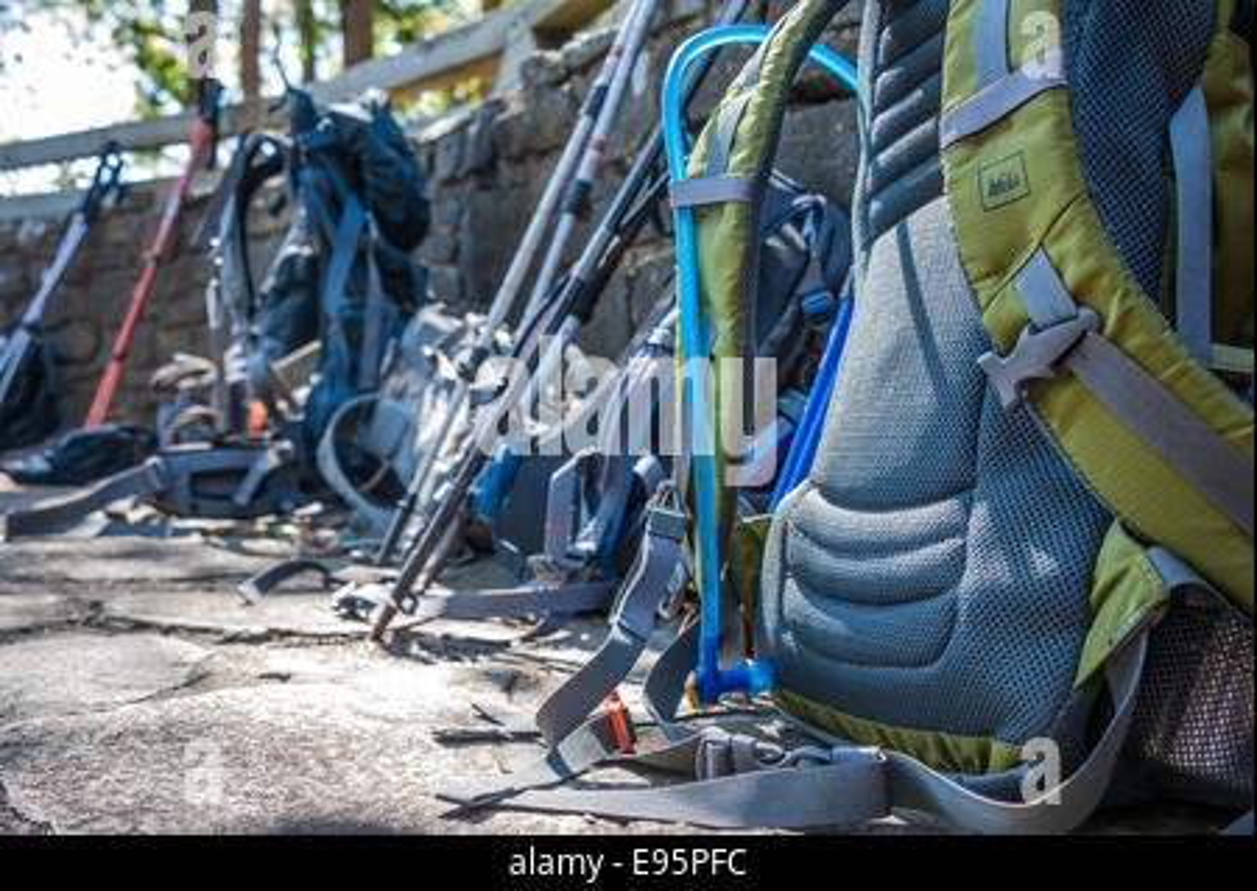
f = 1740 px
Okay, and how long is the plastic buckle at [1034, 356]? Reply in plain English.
About 2.6 inches, I think.
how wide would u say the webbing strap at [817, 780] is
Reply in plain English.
Looks like 1.6 inches.
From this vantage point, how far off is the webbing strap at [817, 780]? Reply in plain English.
Around 37.3 inches.
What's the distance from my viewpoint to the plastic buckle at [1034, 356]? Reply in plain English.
Roughly 36.0 inches from the viewpoint.
